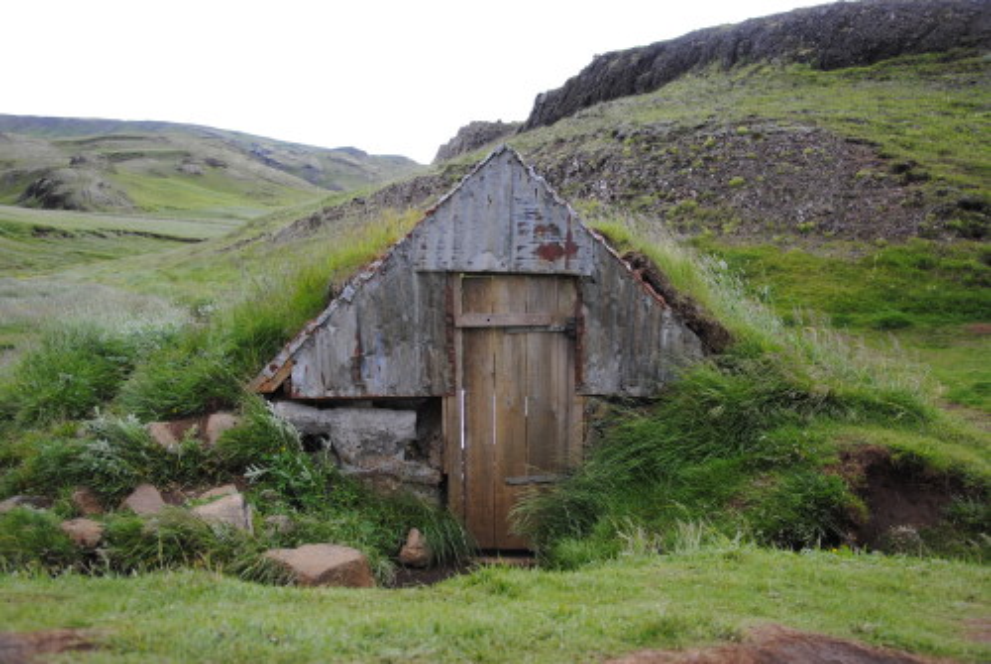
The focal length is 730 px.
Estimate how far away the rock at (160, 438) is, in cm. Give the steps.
Edge pixels: (153, 421), (172, 451)
Physical size ≈ 32.0 cm
Apparent size = √((172 − 153)² + (451 − 421)²) = 36 px
Depth = focal length × physical size / apparent size = 730 × 32.0 / 36 = 648.9 cm
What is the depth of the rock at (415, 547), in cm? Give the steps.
Edge pixels: (415, 528), (415, 567)
Physical size ≈ 35.7 cm
Apparent size = 567 − 528 = 39 px
Depth = focal length × physical size / apparent size = 730 × 35.7 / 39 = 668.2 cm
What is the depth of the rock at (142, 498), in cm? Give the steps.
Edge pixels: (158, 488), (134, 513)
Physical size ≈ 27.7 cm
Apparent size = √((158 − 134)² + (513 − 488)²) = 35 px
Depth = focal length × physical size / apparent size = 730 × 27.7 / 35 = 577.7 cm
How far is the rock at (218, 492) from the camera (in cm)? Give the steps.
Edge pixels: (199, 496), (236, 487)
Physical size ≈ 31.8 cm
Apparent size = √((236 − 199)² + (496 − 487)²) = 38 px
Depth = focal length × physical size / apparent size = 730 × 31.8 / 38 = 610.9 cm
